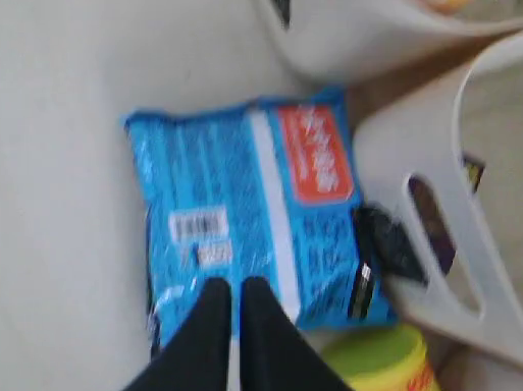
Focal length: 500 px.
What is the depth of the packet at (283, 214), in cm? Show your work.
Actual span ≈ 12.5 cm
Endpoints: (147, 232), (358, 205)
Span in pixels = √((358 − 147)² + (232 − 205)²) = 213 px
Distance = focal length × actual span ÷ span in pixels = 500 × 12.5 ÷ 213 = 29.3 cm
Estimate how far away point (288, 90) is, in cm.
35.8
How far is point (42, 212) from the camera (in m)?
0.302
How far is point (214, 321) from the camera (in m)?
0.093
